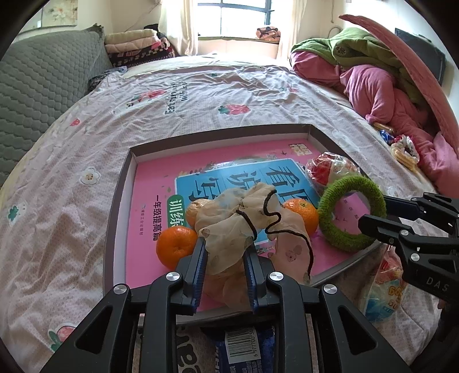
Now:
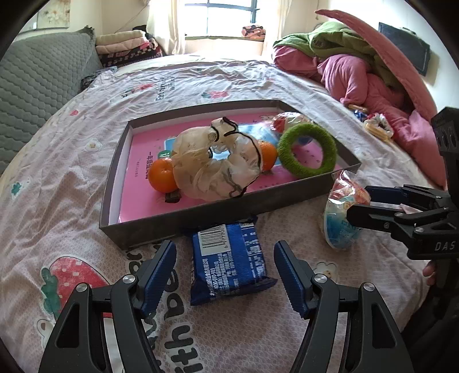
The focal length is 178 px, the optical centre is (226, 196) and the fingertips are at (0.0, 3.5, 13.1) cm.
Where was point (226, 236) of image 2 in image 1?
[257, 346]
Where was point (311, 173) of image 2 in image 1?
[355, 246]
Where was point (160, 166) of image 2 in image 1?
[172, 244]
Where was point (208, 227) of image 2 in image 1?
[234, 328]
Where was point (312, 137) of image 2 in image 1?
[358, 191]
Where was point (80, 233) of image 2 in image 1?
[83, 296]
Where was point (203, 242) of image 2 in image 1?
[231, 351]
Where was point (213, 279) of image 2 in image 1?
out of view
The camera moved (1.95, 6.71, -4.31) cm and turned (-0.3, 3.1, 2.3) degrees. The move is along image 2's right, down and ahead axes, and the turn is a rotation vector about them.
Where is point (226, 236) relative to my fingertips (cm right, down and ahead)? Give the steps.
Match in image 1: (257, 346)
Lens distortion: too large to triangulate
Depth ≈ 13.0 cm
Right of the camera = (x − centre x) × depth / focal length = (226 − 226) × 13.0 / 178 = 0.0 cm
Down from the camera = (y − centre y) × depth / focal length = (236 − 196) × 13.0 / 178 = 2.9 cm
Offset = (right, down, depth) − fingertips = (0.0, 2.9, 13.0) − (0.0, 3.5, 13.1) = (0.0, -0.6, -0.1) cm
Between the fingers? yes
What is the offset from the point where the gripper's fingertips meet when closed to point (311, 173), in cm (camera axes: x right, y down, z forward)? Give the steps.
Match in image 1: (355, 246)
Lens distortion: too large to triangulate
Depth ≈ 18.0 cm
Right of the camera ≈ 9.4 cm
Down from the camera ≈ -2.6 cm
Offset = (right, down, depth) − fingertips = (9.4, -2.6, 18.0) − (0.0, 3.5, 13.1) = (9.4, -6.1, 4.9) cm
Between the fingers? no
